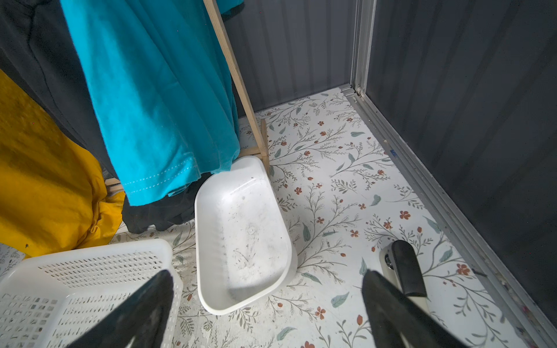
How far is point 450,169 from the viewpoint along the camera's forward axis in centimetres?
37.0

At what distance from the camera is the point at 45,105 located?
0.235m

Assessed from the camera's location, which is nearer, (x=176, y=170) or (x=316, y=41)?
(x=176, y=170)

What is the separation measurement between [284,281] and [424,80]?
1.433 ft

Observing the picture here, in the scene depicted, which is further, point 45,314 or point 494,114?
point 45,314

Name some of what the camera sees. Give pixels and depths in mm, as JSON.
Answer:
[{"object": "desk", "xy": [346, 186], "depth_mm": 412}, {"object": "white tub", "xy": [211, 211], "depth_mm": 444}]

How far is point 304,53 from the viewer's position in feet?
1.906

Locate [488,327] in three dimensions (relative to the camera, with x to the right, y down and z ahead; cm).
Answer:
(27.6, 18.4, 24.5)

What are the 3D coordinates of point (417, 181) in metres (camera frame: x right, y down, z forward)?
(0.304, 0.021, 0.401)

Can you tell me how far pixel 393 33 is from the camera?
43.9 cm

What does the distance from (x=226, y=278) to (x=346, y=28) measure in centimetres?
65.8

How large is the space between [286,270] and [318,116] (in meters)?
0.422

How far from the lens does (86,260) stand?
14.37 inches

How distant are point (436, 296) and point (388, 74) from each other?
1.501 feet

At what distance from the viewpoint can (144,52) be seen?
0.619 feet

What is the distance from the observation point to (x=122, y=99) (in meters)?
0.175

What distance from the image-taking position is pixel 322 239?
35.9 cm

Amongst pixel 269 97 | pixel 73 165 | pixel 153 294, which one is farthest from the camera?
pixel 269 97
